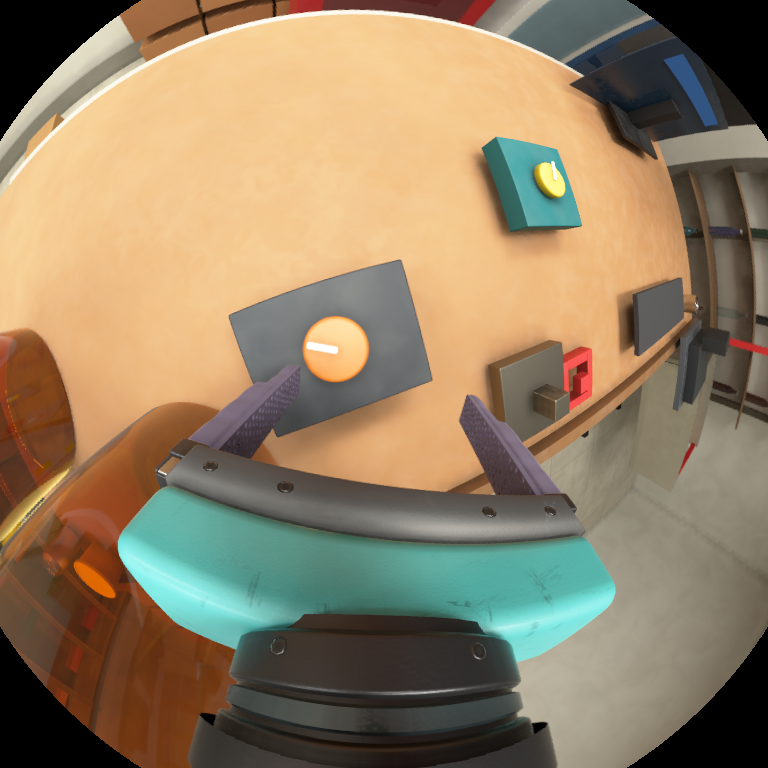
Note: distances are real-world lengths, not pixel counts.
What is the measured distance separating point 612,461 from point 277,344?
3.294 meters

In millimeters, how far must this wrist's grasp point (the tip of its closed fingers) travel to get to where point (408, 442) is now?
191

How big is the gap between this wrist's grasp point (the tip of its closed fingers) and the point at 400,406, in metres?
0.158

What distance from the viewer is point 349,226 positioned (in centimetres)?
28.7

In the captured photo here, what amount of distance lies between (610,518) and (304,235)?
165.91 inches

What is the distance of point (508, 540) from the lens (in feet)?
0.201

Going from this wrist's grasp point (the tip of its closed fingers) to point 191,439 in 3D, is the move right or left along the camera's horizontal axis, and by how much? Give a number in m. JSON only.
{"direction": "left", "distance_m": 0.076}

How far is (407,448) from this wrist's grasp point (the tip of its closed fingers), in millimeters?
197

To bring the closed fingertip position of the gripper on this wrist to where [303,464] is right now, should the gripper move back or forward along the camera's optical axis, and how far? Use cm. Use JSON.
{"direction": "forward", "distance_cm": 14.0}

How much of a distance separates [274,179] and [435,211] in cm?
20.9

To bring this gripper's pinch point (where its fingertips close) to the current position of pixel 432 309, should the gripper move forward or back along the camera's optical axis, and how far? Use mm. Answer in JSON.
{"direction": "forward", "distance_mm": 132}

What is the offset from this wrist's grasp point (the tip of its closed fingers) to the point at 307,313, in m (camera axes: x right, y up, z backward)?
(-0.063, 0.067, -0.011)

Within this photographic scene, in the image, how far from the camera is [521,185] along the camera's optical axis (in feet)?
0.867

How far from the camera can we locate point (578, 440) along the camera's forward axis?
179.1cm

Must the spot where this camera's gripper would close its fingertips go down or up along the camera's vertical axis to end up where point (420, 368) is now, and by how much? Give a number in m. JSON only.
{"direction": "up", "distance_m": 0.023}

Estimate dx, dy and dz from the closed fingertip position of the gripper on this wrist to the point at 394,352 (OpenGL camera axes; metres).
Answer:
(0.011, 0.037, -0.039)

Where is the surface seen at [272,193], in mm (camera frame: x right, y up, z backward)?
(-132, 226, -252)

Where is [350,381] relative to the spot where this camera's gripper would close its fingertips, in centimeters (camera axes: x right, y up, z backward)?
(-2.9, 1.0, -3.5)

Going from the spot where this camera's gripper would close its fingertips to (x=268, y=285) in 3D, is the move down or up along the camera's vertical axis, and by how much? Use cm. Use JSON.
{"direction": "up", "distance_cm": 12.1}

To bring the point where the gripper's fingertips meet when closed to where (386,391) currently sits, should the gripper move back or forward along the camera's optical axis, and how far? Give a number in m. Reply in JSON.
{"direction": "forward", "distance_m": 0.047}
